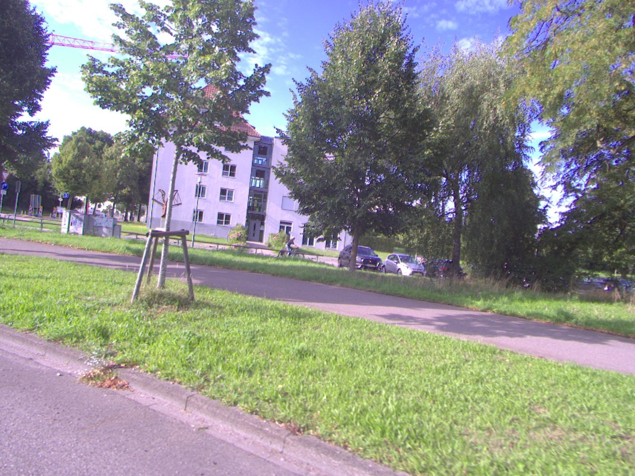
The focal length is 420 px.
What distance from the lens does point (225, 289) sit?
32.9ft

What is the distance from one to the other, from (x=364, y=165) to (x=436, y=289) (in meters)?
4.30

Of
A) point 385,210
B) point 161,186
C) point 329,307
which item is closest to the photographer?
point 329,307

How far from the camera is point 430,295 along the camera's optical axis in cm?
1152

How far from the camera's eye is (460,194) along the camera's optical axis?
56.8 ft

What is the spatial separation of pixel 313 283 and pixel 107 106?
7.48 meters

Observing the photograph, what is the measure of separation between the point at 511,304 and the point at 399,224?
14.4 ft

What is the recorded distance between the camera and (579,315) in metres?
10.2

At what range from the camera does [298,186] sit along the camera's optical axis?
14.7 meters

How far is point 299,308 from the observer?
815 cm

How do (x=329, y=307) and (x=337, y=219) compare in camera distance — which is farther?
(x=337, y=219)

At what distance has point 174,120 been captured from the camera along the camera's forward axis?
641 cm

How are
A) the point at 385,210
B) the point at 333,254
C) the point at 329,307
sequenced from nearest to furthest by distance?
the point at 329,307, the point at 385,210, the point at 333,254

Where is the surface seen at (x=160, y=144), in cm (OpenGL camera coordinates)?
(-269, 154, -725)

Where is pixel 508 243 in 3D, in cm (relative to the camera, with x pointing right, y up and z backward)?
(845, -21, -1825)

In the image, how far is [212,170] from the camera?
47416 mm

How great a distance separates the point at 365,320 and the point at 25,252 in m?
11.3

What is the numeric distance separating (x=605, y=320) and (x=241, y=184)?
138 ft

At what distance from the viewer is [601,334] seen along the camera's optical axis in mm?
8891

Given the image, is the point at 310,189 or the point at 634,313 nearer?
the point at 634,313

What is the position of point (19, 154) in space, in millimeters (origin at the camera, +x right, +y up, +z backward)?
(-14794, 3999, -21063)

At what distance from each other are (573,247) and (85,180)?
55576mm
